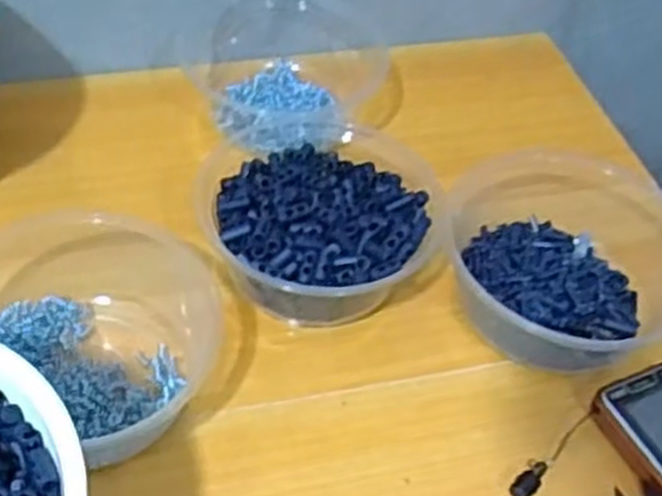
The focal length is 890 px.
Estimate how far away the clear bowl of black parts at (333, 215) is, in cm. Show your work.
Opposite edges: (196, 210), (441, 210)
Actual size ≈ 14.2 cm
Size in pixels = 441 - 196 = 245 px
Distance from the camera = focal length · actual size / size in pixels = 890 · 14.2 / 245 = 51.6 cm
